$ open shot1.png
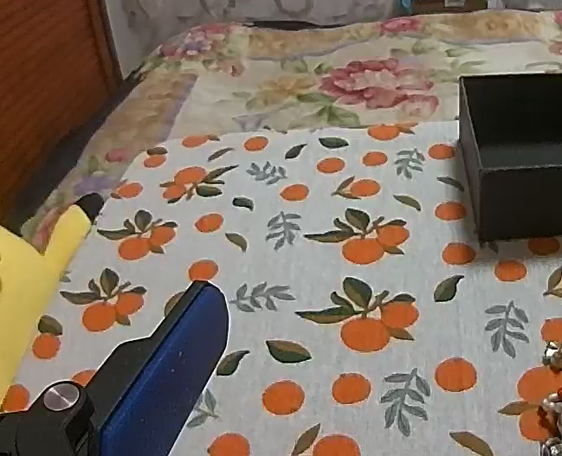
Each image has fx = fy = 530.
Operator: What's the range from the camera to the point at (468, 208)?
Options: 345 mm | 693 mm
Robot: 345 mm
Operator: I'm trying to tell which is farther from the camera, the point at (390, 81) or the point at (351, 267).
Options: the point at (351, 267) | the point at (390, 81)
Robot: the point at (390, 81)
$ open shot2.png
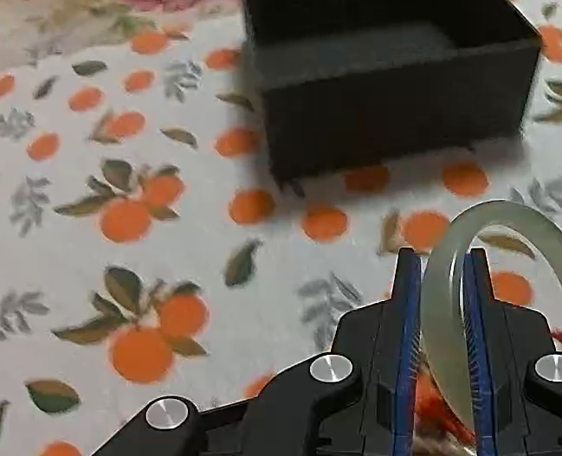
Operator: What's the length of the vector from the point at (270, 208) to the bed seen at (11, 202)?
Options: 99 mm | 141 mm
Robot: 141 mm
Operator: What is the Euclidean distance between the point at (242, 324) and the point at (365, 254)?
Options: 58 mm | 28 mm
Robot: 58 mm
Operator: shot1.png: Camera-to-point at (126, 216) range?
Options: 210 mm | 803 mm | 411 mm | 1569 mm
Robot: 411 mm
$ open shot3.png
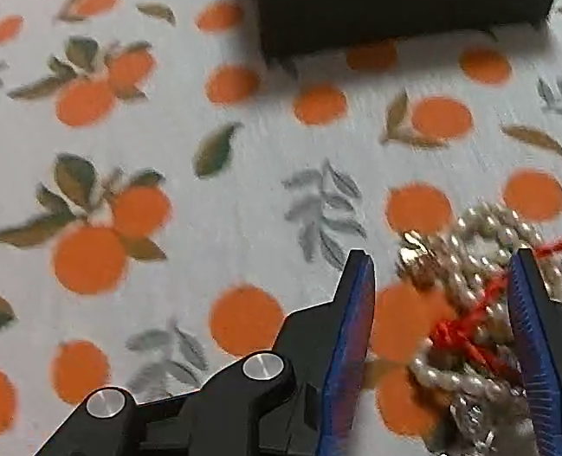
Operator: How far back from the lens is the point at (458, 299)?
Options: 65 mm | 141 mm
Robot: 141 mm
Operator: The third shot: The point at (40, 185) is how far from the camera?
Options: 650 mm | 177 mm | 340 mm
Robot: 177 mm
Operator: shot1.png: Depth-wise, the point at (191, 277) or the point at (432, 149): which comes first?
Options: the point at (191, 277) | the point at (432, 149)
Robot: the point at (191, 277)
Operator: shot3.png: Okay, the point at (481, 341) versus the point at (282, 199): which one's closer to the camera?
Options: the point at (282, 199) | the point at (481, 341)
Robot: the point at (481, 341)
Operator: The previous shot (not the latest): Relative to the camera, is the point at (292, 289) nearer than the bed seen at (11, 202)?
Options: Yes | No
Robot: Yes
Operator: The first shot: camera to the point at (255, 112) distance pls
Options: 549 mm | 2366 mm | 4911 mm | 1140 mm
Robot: 1140 mm
